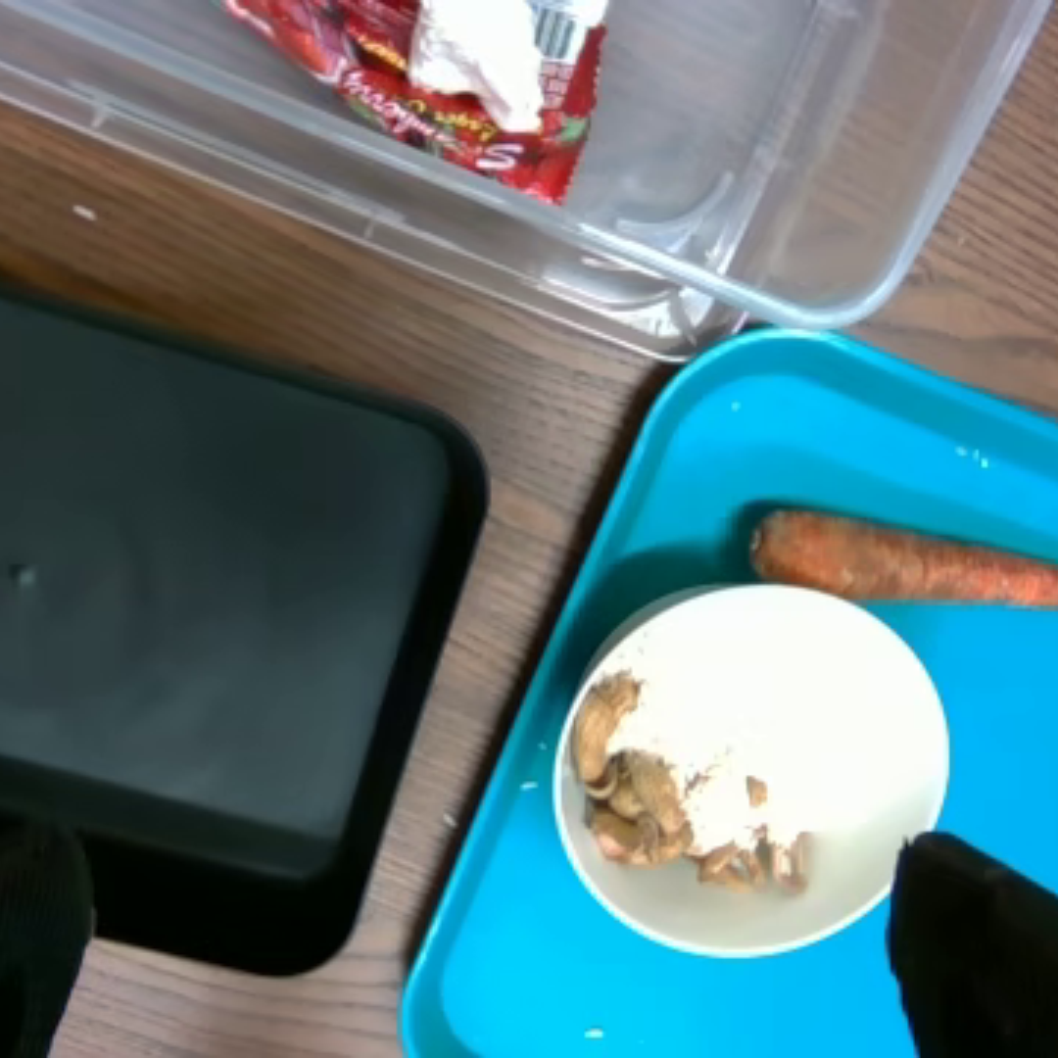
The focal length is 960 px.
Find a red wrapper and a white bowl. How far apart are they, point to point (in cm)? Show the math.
Red wrapper: pixel (362, 54), depth ≈ 24.8 cm
White bowl: pixel (768, 642), depth ≈ 30.6 cm
Difference in the image plane ≈ 20.1 cm
Depth difference = 30.6 − 24.8 = 5.8 cm
Straight-line distance = √(difference in the image plane² + depth difference²) = √(20.1² + 5.8²) = 20.9 cm
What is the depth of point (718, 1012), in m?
0.357
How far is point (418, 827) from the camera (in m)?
0.337
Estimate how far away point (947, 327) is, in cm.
31.2
